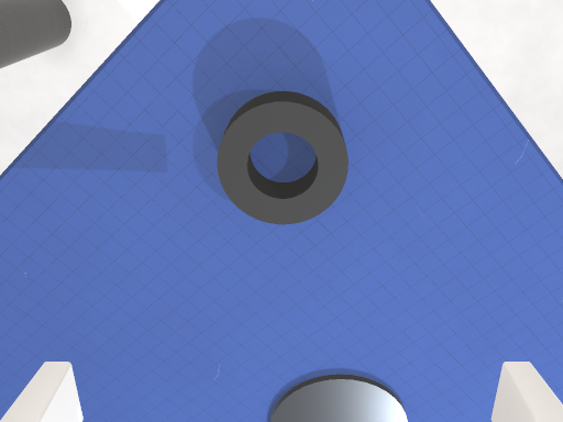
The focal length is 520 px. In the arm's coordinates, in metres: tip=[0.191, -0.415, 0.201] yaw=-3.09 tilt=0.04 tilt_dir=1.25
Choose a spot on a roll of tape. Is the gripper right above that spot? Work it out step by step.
Roll of tape: pixel (271, 192)
Spot straight below the gripper: (289, 159)
Offset right in the picture ~ -0.009 m
Offset up in the picture ~ -0.012 m
Picture right, in the arm's axes = (cos(yaw), sin(yaw)) = (cos(-3.09), sin(-3.09)) = (-0.999, -0.052)
Picture up, in the arm's axes = (-sin(yaw), cos(yaw)) = (0.052, -0.999)
Move = offset right * picture right + offset up * picture up = -0.009 * (-0.999, -0.052) + (-0.012) * (0.052, -0.999) = (0.008, 0.012) m
New position = tip + move = (0.191, -0.415) + (0.008, 0.012) = (0.199, -0.403) m
Length of the move = sqrt(0.008**2 + 0.012**2) = 0.014 m
Lined up (within 0.02 m)? 0.014 < 0.02, so yes
